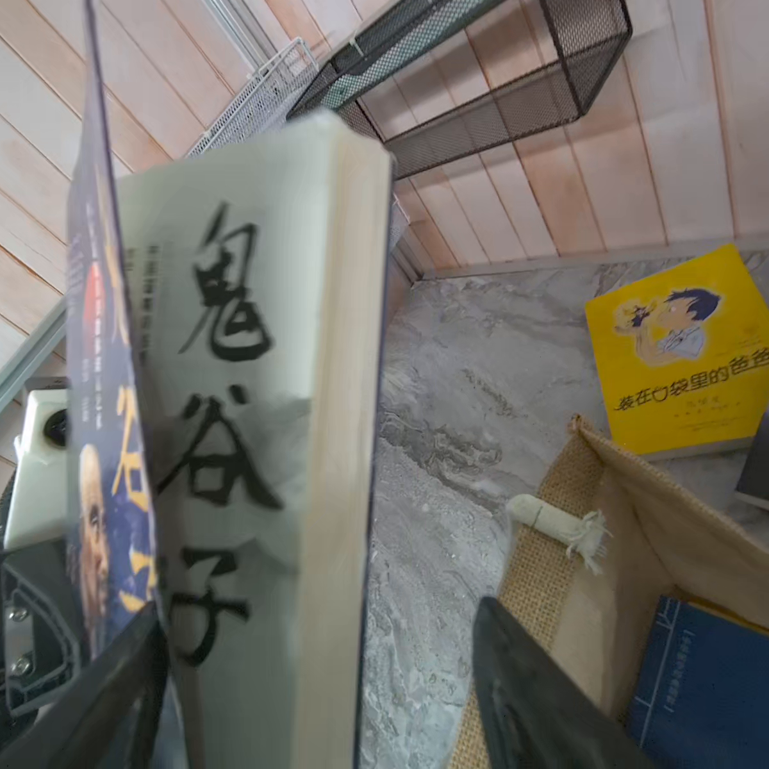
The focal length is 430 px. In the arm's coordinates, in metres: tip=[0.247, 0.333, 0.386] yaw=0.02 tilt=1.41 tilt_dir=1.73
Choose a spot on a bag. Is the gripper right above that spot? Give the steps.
Bag: pixel (585, 610)
Going straight down, the gripper lands: below the picture
Error right in the picture ≈ 0.020 m
Error up in the picture ≈ 0.066 m
Picture right, in the arm's axes = (cos(yaw), sin(yaw)) = (cos(0.02), sin(0.02)) = (1.000, 0.020)
Picture up, in the arm's axes = (-sin(yaw), cos(yaw)) = (-0.020, 1.000)
Move = error right × picture right + error up × picture up = 0.020 × (1.000, 0.020) + 0.066 × (-0.020, 1.000) = (0.019, 0.066) m
Goal = tip + move = (0.247, 0.333) + (0.019, 0.066) = (0.266, 0.399) m
Distance to move = √(0.019² + 0.066²) = 0.069 m
Lined up (within 0.02 m)? 0.069 ≥ 0.02, so no
